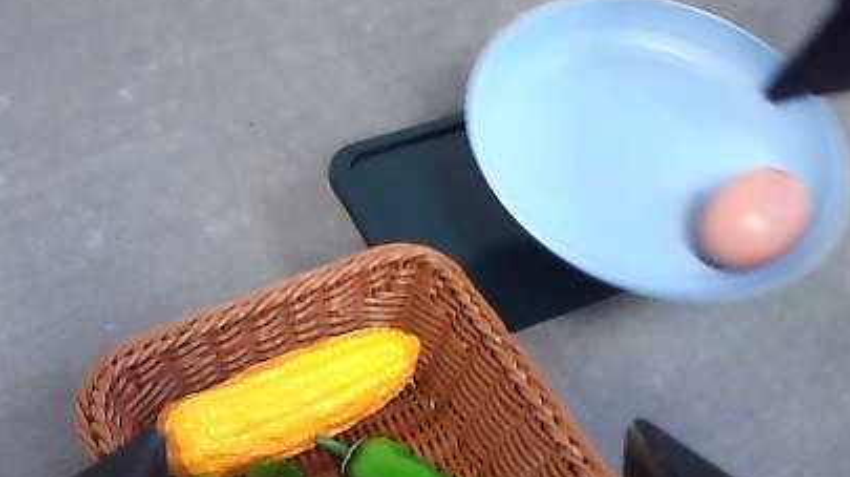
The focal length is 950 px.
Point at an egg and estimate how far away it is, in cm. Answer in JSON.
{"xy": [754, 219], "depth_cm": 49.3}
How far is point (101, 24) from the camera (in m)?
0.699
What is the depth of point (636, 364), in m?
0.532
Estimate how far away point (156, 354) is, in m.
0.447
